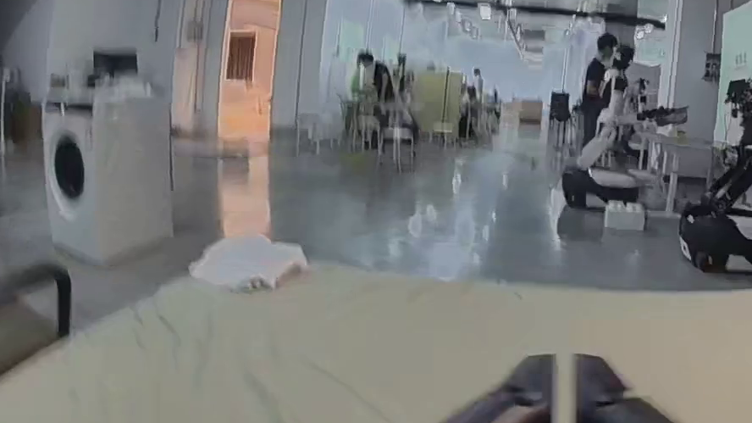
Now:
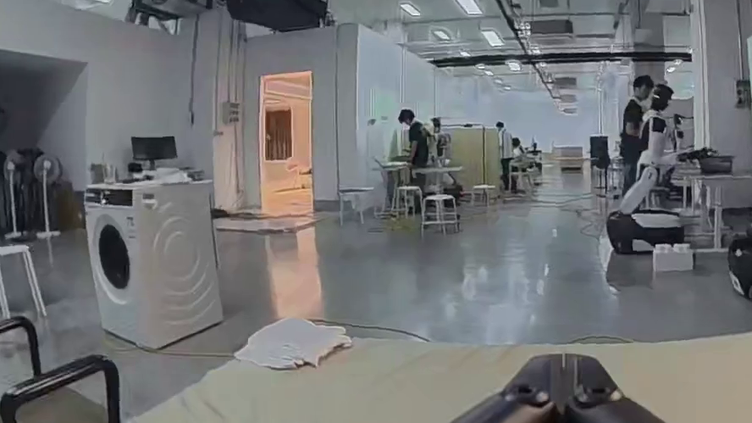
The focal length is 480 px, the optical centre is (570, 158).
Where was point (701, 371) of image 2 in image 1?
[655, 325]
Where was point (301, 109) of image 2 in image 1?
[267, 35]
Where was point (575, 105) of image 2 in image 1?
[540, 58]
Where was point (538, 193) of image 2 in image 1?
[494, 141]
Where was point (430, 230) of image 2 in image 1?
[385, 166]
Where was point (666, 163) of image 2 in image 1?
[625, 123]
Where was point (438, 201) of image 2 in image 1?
[395, 138]
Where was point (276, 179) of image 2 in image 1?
[234, 102]
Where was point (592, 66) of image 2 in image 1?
[563, 21]
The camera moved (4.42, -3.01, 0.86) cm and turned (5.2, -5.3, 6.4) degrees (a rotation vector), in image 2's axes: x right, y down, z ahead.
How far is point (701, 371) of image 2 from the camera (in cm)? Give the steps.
Match in image 1: (655, 325)
Lens distortion: too large to triangulate
Depth by eye: about 99.1 cm
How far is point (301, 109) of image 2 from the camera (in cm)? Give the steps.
Match in image 1: (267, 35)
Lens distortion: too large to triangulate
Depth by eye: about 695.7 cm
